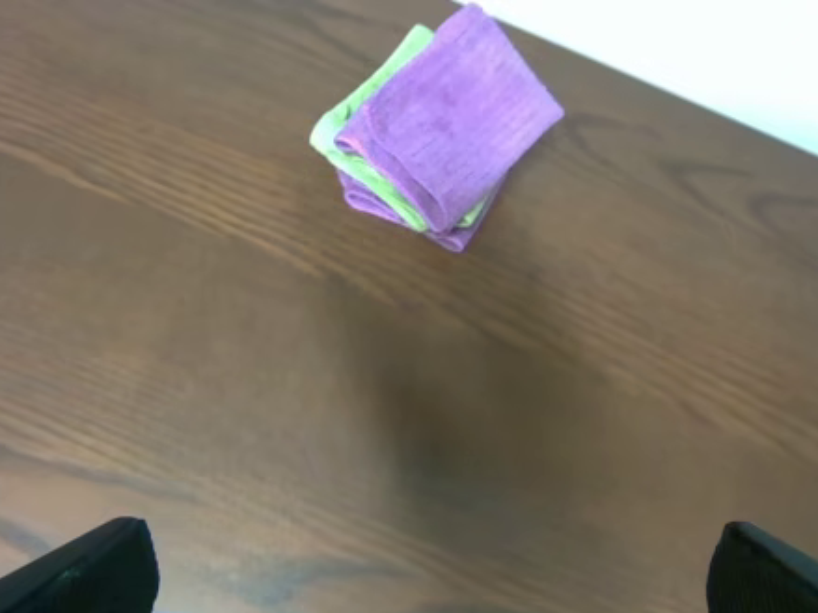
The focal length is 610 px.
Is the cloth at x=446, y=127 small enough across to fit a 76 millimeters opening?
Nope
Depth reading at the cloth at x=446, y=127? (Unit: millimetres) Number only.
439
